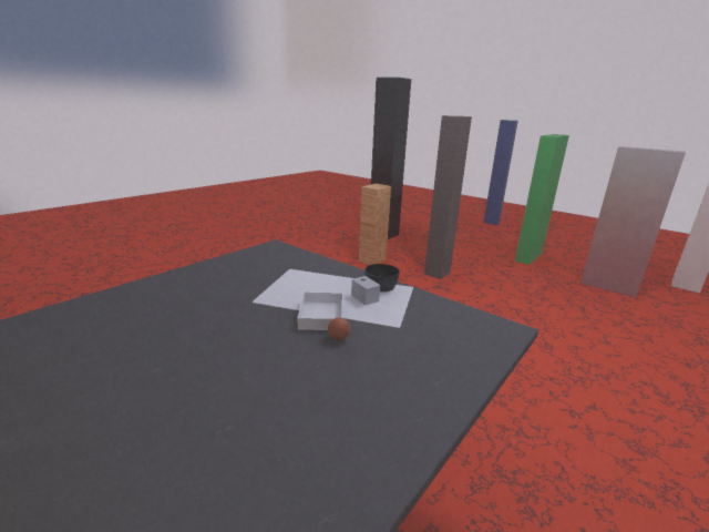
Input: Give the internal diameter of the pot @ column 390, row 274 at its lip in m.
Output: 0.108
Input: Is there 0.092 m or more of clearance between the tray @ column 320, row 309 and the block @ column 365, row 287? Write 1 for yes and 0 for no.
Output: 0
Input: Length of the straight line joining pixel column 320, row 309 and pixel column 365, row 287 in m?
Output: 0.143
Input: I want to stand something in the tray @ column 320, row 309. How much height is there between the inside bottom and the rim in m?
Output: 0.032
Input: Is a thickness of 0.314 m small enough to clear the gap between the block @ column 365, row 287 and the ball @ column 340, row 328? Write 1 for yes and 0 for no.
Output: 0
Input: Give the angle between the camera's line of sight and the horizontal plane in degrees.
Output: 22
